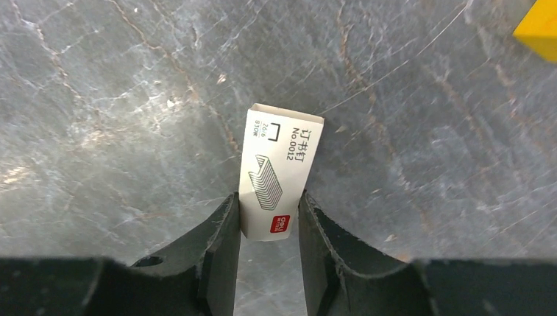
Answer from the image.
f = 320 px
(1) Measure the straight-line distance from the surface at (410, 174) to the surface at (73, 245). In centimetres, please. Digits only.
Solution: 17.3
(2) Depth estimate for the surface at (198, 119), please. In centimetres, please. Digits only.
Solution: 13.7
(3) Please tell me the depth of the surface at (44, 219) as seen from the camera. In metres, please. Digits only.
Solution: 0.148
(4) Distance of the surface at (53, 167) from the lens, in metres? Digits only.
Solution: 0.139
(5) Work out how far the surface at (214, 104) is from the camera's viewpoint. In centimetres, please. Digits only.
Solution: 13.6
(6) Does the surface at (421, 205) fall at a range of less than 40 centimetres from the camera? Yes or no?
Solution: yes
